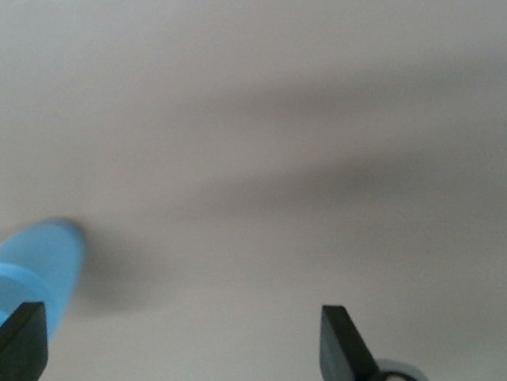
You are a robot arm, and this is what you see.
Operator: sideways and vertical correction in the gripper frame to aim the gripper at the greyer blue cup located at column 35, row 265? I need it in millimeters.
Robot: Left: 123 millimeters, down: 49 millimeters.
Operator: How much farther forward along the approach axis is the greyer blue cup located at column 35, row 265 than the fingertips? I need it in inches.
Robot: 6.9 inches.
